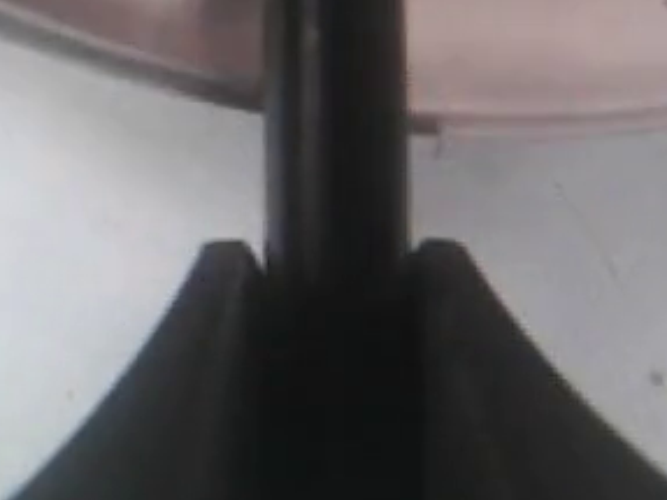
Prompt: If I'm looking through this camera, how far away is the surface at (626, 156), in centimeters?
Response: 15.4

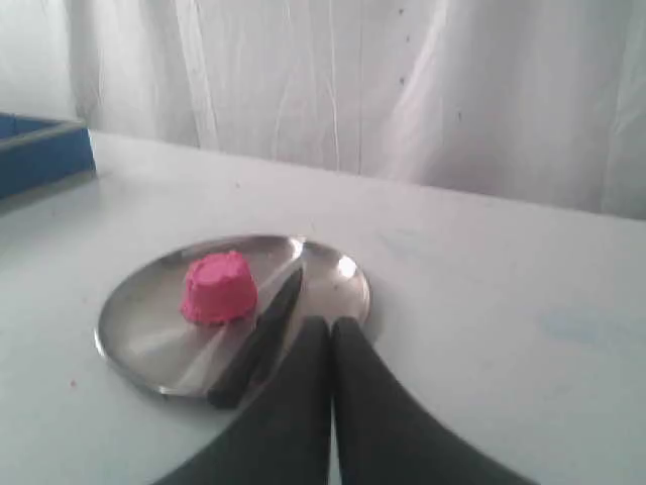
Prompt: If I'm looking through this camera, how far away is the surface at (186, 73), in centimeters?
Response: 100.9

